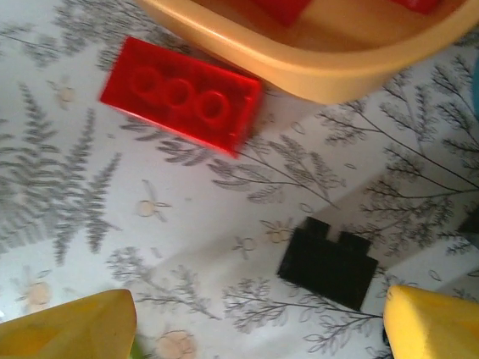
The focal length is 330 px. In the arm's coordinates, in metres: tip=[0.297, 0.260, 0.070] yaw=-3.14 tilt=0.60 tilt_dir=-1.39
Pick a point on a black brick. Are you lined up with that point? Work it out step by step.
Black brick: at (328, 264)
Where the gripper would land if lowered vertically: (274, 277)
Gap right in the image ≈ 0.021 m
Gap up in the image ≈ 0.009 m
Image right, in the arm's axes = (cos(yaw), sin(yaw)) = (cos(-3.14), sin(-3.14)) = (-1.000, -0.002)
Image up, in the arm's axes = (-sin(yaw), cos(yaw)) = (0.002, -1.000)
Move = gap right · image right + gap up · image up = 0.021 · (-1.000, -0.002) + 0.009 · (0.002, -1.000) = (-0.021, -0.009) m
Target = tip + move = (0.297, 0.260) + (-0.021, -0.009) = (0.276, 0.251) m
Distance to move = √((-0.021)² + (-0.009)²) = 0.023 m
Lined up (within 0.02 m)? 0.023 ≥ 0.02, so no
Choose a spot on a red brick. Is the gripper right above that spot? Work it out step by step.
Red brick: at (181, 95)
Where the gripper would land if lowered vertically: (274, 277)
Gap right in the image ≈ -0.036 m
Gap up in the image ≈ 0.079 m
Image right, in the arm's axes = (cos(yaw), sin(yaw)) = (cos(-3.14), sin(-3.14)) = (-1.000, -0.002)
Image up, in the arm's axes = (-sin(yaw), cos(yaw)) = (0.002, -1.000)
Move = gap right · image right + gap up · image up = -0.036 · (-1.000, -0.002) + 0.079 · (0.002, -1.000) = (0.036, -0.079) m
Target = tip + move = (0.297, 0.260) + (0.036, -0.079) = (0.333, 0.181) m
Distance to move = √(0.036² + (-0.079)²) = 0.087 m
Lined up (within 0.02 m)? 0.087 ≥ 0.02, so no
